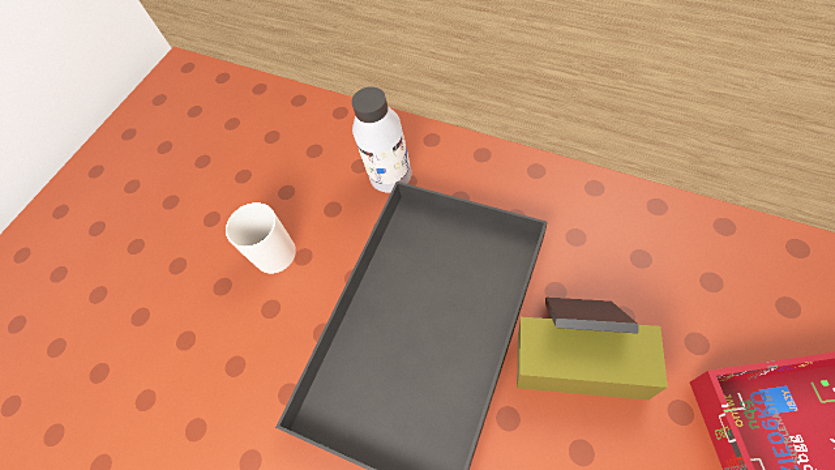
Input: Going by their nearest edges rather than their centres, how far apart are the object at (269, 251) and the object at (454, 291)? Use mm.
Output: 72
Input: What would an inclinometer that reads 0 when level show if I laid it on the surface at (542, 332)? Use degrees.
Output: 0
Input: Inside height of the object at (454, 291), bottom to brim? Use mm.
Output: 24
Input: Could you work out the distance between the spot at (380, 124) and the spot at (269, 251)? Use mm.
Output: 151
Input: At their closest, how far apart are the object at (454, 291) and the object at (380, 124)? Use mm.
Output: 7
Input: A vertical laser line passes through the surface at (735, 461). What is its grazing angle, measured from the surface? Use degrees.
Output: 0
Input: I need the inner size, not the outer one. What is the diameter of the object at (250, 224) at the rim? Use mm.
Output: 44
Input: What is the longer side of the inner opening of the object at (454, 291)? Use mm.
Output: 239
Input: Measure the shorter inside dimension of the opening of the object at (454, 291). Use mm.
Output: 144
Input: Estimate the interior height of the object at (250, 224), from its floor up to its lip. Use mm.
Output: 54
